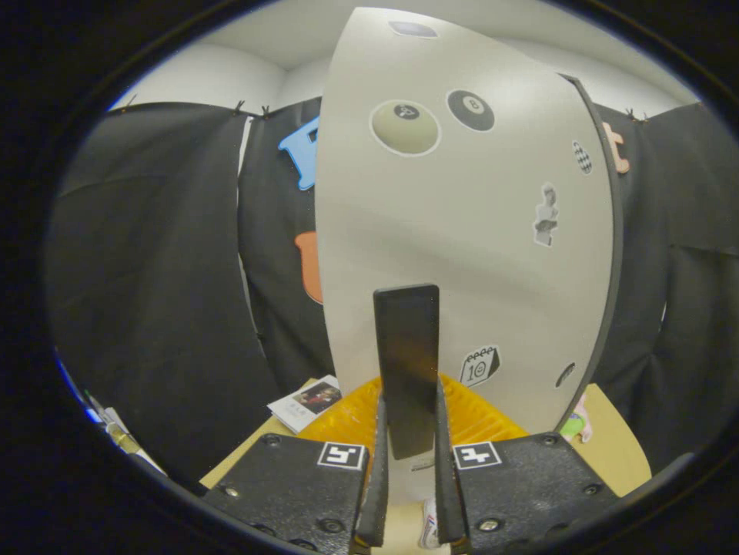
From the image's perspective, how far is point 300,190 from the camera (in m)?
0.91

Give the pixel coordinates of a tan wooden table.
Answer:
(616, 448)

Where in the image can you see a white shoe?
[430, 527]

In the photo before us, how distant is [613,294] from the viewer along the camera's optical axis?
0.22 m

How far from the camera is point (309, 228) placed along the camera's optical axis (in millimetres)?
906

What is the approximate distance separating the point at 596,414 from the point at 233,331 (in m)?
1.38

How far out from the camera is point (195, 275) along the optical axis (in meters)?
0.79

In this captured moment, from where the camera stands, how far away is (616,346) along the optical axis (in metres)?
0.65

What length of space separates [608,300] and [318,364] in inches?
37.70

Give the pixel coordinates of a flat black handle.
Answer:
[406,361]

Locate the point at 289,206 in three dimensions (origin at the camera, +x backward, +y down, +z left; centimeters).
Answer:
(-92.3, -31.4, 31.9)

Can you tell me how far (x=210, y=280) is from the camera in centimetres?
83.7

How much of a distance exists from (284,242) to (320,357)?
0.52 metres

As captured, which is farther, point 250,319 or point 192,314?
point 250,319

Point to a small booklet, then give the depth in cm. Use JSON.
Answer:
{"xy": [306, 401], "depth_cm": 62.1}

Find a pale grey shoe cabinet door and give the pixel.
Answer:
(461, 231)

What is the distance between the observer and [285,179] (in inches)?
36.35

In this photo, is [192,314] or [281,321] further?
[281,321]

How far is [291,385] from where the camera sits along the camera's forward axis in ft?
3.32

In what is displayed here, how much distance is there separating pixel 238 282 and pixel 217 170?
22.04 inches

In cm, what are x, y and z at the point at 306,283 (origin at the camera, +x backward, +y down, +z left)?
(-91.5, 2.3, 23.3)
